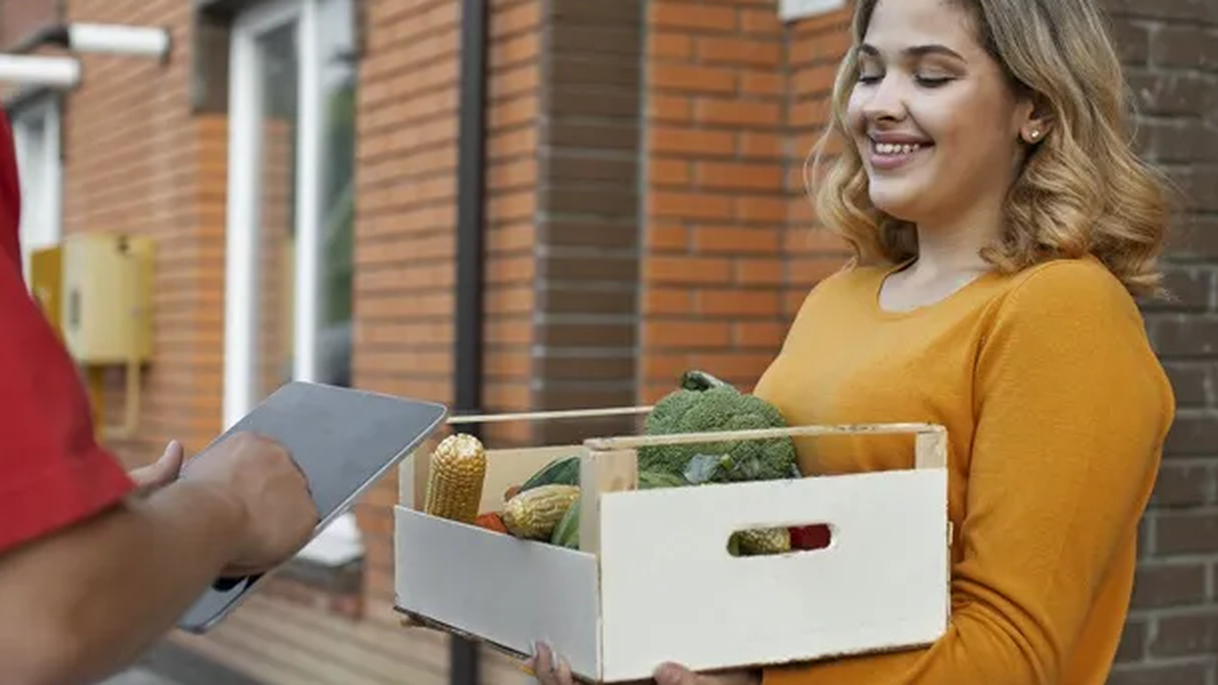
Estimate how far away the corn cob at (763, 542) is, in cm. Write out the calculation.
Edges: (727, 544), (791, 540)
Physical size ≈ 6.5 cm
Apparent size = sqrt((791 - 727)^2 + (544 - 540)^2) = 64 px
Focal length ≈ 1890 px
Distance from the camera = focal length * physical size / apparent size = 1890 * 6.5 / 64 = 192.0 cm
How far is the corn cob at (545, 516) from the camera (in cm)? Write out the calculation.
Edges: (503, 522), (580, 491)
Physical size ≈ 8.8 cm
Apparent size = sqrt((580 - 503)^2 + (522 - 491)^2) = 83 px
Distance from the camera = focal length * physical size / apparent size = 1890 * 8.8 / 83 = 200.4 cm
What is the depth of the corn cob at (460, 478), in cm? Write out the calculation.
Edges: (463, 432), (448, 520)
Physical size ≈ 10.1 cm
Apparent size = sqrt((463 - 448)^2 + (520 - 432)^2) = 89 px
Distance from the camera = focal length * physical size / apparent size = 1890 * 10.1 / 89 = 214.5 cm
